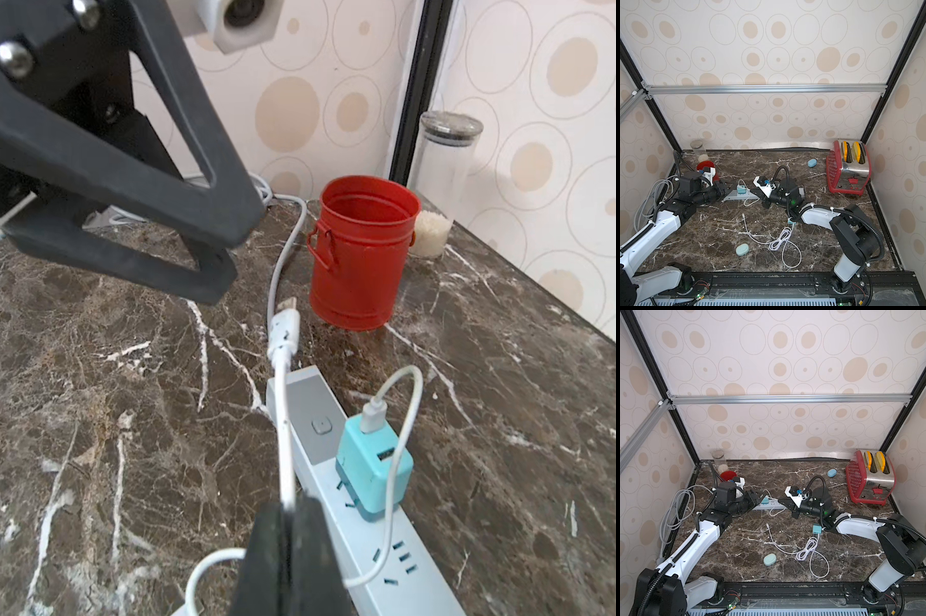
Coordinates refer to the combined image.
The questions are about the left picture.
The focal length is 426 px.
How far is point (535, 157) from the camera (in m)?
0.545
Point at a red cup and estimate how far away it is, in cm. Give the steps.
Location: (362, 252)
Endpoints: (336, 326), (379, 178)
Apparent size = √((379 - 336)² + (326 - 178)²) = 154 px
True size ≈ 14.9 cm
Depth = focal length × true size / apparent size = 426 × 14.9 / 154 = 41.2 cm
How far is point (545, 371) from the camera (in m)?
0.403
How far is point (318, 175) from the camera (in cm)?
71.8
